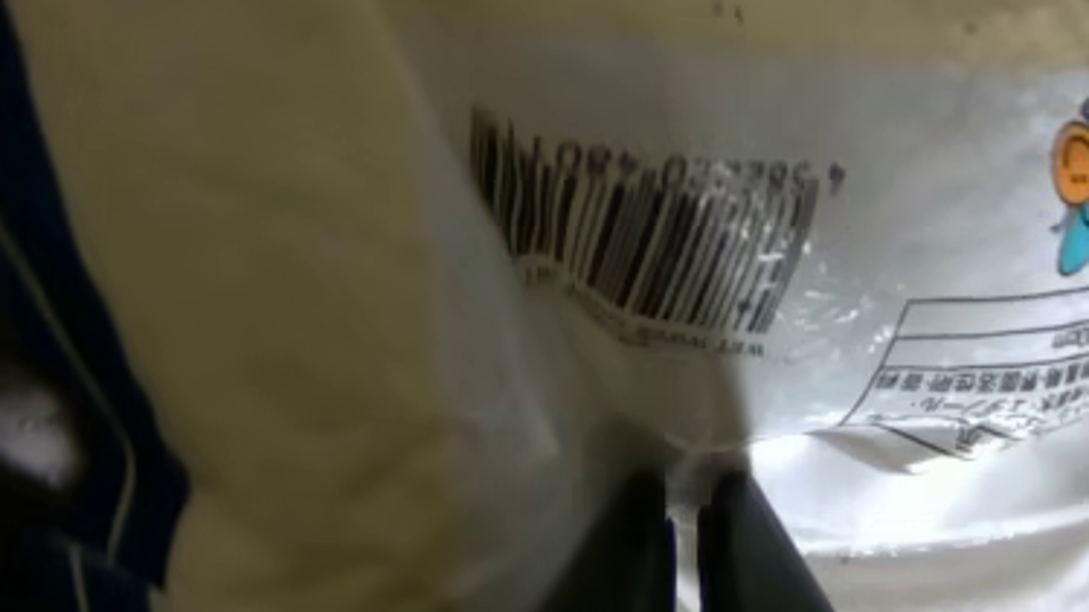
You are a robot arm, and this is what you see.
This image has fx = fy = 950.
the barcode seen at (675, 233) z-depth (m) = 0.085
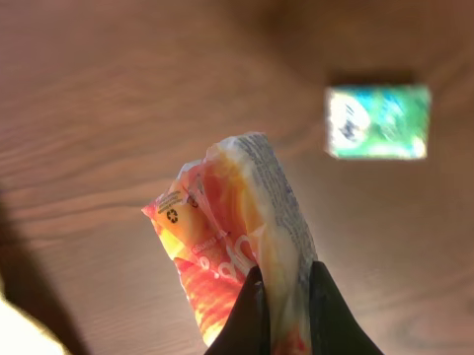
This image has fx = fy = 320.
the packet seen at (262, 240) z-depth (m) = 0.087
